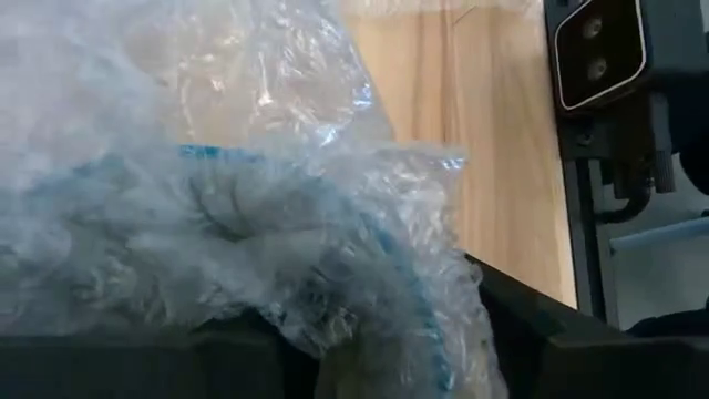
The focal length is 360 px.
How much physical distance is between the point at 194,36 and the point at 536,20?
0.173m

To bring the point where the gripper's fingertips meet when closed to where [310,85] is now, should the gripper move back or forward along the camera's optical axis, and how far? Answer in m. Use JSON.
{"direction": "forward", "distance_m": 0.043}

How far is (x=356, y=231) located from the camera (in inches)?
3.20

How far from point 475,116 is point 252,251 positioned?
14.0 cm

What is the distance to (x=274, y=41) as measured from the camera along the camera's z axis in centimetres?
15.2

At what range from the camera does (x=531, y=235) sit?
0.583 ft

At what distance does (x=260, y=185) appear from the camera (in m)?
0.090

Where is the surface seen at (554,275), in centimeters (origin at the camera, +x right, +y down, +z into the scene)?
(9.7, 3.6, 17.6)

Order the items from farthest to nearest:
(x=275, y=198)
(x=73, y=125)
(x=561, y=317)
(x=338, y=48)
(x=338, y=48), (x=73, y=125), (x=275, y=198), (x=561, y=317)

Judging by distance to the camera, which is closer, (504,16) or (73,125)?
(73,125)

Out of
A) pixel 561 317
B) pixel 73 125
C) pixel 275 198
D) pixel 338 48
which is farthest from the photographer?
pixel 338 48

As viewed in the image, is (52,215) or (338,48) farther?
(338,48)

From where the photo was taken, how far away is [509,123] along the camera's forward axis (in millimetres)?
183

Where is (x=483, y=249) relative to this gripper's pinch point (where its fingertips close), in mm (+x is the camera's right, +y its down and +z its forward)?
(51, 4, 64)

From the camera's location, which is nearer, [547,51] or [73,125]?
[73,125]

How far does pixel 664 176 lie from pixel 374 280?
0.142m

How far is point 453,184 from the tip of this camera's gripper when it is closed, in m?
0.079

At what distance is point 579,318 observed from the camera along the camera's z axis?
0.065 m

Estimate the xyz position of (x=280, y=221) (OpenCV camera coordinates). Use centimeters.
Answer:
(-1.9, 0.4, 8.7)

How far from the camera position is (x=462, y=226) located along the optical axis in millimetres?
174

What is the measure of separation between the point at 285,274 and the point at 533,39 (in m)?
0.187

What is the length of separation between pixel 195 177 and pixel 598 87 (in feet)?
0.558

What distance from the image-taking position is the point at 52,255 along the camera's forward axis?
9.3cm

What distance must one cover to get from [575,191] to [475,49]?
90mm

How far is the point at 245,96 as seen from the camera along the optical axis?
0.462 ft

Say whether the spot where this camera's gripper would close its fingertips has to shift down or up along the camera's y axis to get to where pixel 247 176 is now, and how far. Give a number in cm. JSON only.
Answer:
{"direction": "up", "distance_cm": 2.6}

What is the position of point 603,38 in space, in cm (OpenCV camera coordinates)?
(10.8, -7.2, 15.6)
